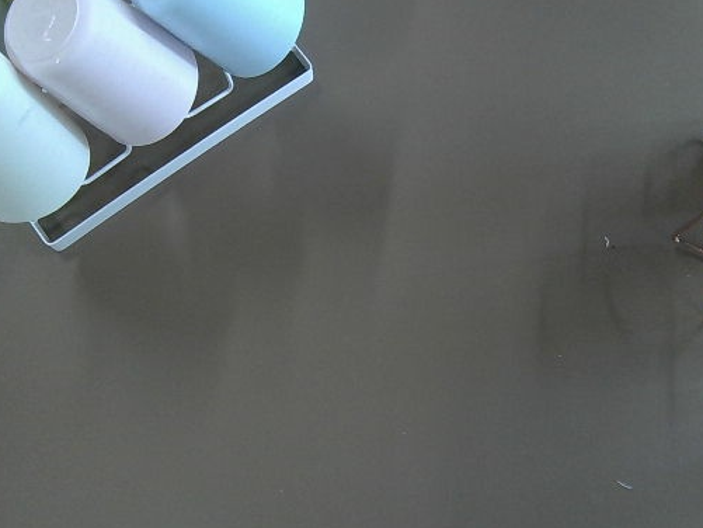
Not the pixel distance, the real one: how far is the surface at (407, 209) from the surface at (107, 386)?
about 240 mm
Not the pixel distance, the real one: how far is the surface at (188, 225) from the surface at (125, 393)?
about 125 mm
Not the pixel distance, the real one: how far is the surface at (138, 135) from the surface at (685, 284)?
about 377 mm
